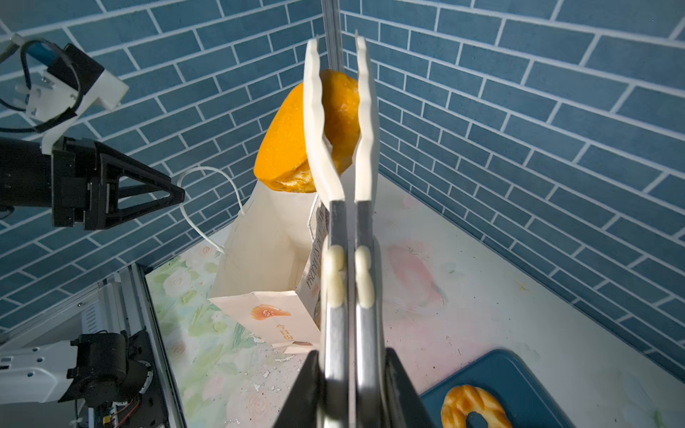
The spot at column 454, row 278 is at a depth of 56.9 cm.
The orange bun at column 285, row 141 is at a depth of 16.3 cm.
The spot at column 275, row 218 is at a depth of 45.8 cm.
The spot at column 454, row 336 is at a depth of 49.2 cm.
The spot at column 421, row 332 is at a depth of 50.1 cm.
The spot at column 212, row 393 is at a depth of 46.4 cm.
